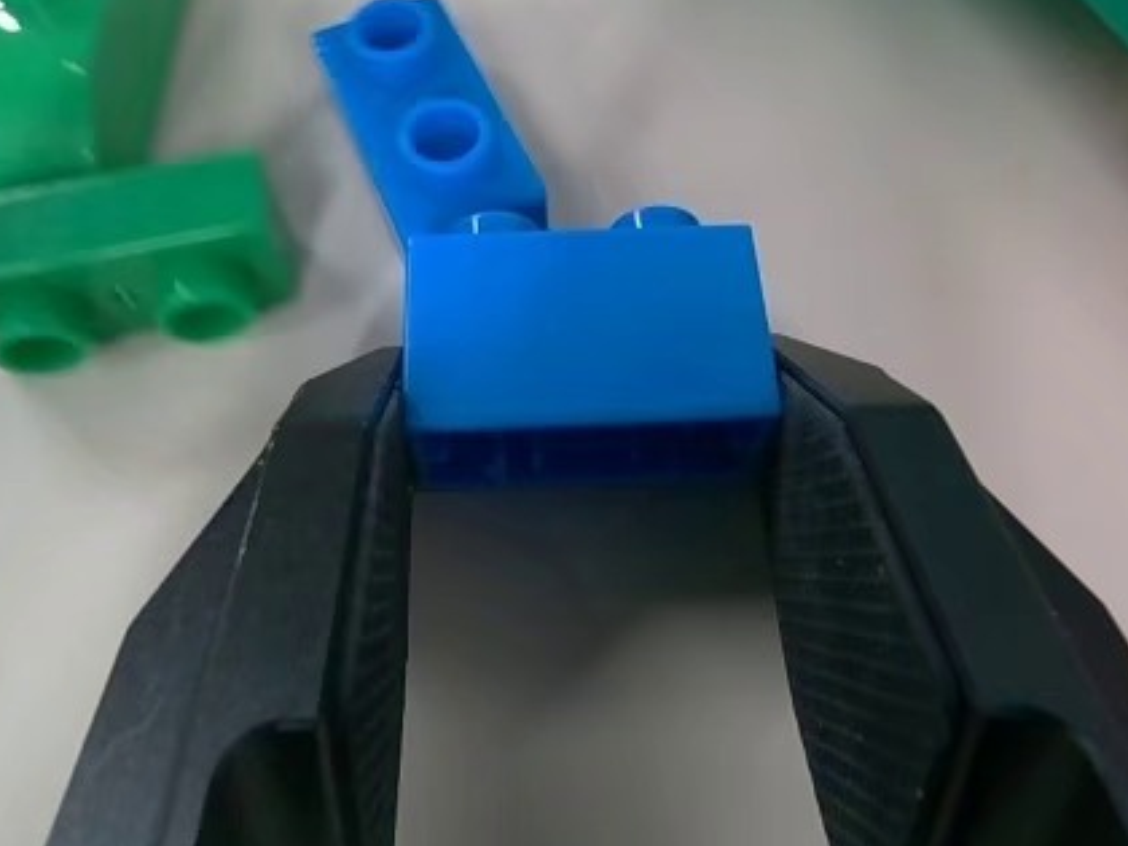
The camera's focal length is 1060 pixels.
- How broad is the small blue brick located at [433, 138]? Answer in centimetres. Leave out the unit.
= 1.5
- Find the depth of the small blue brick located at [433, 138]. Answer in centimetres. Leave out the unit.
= 11.1
